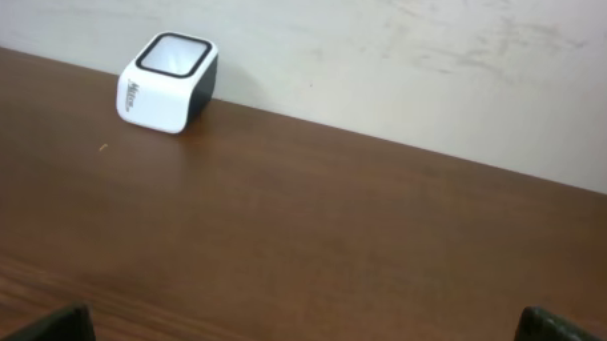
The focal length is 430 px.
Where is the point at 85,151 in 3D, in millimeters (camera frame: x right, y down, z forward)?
(-233, -21, 460)

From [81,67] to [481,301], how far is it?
2.093ft

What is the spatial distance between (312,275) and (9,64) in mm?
562

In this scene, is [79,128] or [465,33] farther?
[465,33]

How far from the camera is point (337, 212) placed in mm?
448

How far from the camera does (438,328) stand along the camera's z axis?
33.6 cm

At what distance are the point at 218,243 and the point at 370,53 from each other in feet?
1.142

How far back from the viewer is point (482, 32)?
55.1 centimetres

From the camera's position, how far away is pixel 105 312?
0.954 feet

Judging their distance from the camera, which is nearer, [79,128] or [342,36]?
[79,128]

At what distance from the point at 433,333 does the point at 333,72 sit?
386mm

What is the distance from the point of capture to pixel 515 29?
54.3 cm

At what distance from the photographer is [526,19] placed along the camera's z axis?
535 mm

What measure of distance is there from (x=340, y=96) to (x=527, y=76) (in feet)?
0.819

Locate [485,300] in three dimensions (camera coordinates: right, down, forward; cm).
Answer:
(15.8, 11.3, 37.4)

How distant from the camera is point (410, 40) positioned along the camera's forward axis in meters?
0.570

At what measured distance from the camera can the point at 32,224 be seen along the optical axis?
350 millimetres

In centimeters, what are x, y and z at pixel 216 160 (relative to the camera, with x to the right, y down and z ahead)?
(-10.0, -1.1, 49.4)

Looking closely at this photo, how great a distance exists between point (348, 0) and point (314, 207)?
28.6 centimetres

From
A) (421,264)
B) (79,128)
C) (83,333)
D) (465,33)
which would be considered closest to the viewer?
(83,333)

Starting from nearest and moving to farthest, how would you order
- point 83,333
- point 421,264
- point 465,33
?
point 83,333
point 421,264
point 465,33

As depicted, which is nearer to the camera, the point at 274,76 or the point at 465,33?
the point at 465,33

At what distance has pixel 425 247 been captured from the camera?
1.397ft
